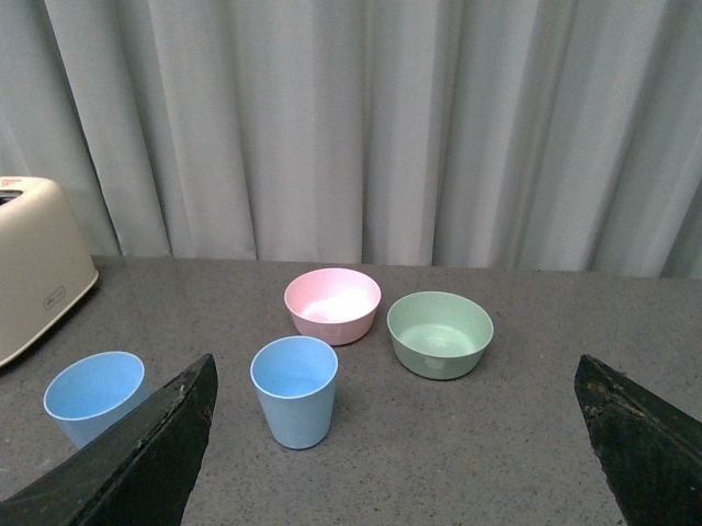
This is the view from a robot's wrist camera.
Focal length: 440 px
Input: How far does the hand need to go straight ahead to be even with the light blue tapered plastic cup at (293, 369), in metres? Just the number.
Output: 0.244
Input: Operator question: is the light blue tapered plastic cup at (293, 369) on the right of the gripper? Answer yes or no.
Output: No.
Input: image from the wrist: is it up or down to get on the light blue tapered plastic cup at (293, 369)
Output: down
